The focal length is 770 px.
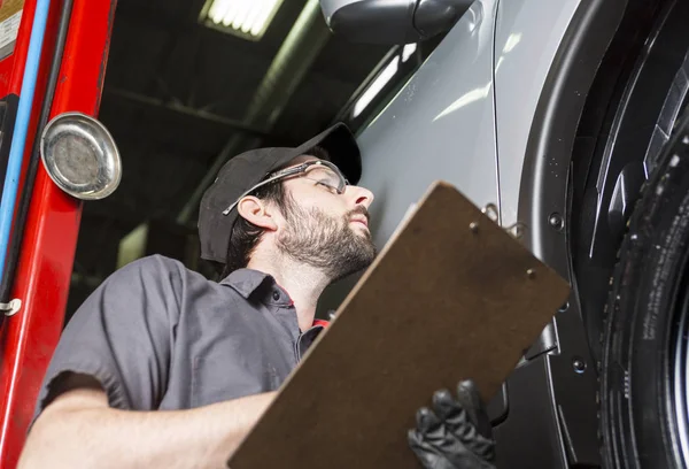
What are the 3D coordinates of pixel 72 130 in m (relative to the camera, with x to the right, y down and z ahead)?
(-0.54, -0.20, 1.52)

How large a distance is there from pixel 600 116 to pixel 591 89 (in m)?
0.05

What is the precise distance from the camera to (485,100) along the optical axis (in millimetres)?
1327

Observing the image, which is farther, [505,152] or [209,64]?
[209,64]

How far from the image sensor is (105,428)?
1048mm

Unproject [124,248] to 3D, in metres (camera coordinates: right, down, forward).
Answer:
(-1.00, 0.07, 3.51)

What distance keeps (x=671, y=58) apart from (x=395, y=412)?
2.18ft

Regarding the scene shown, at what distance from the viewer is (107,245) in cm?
373

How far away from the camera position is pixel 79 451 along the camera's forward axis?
3.41ft

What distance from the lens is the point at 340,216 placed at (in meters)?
1.82

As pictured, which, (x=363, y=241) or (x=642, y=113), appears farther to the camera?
(x=363, y=241)

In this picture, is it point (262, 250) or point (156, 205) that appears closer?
point (262, 250)

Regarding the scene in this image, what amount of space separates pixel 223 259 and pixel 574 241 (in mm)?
1082

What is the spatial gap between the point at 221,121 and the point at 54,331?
1372 millimetres

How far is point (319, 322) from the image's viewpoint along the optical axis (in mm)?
1791

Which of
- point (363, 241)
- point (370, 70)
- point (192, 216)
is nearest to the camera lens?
point (363, 241)

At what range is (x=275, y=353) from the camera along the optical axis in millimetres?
1420

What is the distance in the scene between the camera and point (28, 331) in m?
1.42

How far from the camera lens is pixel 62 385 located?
3.76 ft

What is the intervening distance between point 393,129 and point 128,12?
122cm

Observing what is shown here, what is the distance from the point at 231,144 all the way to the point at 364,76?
2.32ft

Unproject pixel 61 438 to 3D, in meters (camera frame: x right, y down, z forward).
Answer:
(-0.39, 0.28, 1.06)

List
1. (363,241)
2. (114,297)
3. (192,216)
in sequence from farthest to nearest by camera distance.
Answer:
(192,216)
(363,241)
(114,297)
